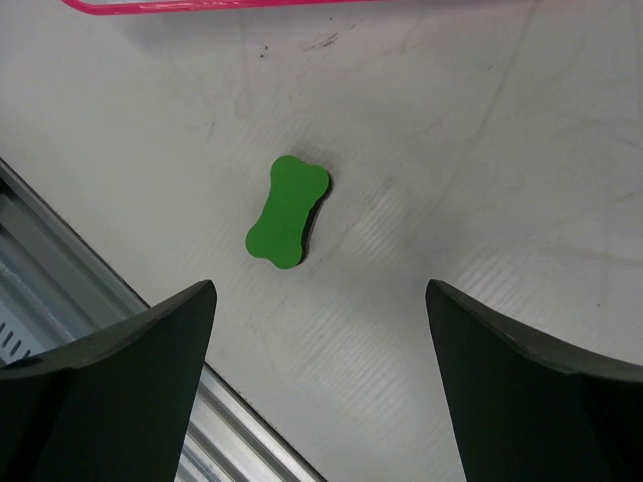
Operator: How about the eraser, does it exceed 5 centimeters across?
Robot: Nope
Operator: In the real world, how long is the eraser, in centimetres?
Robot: 6.9
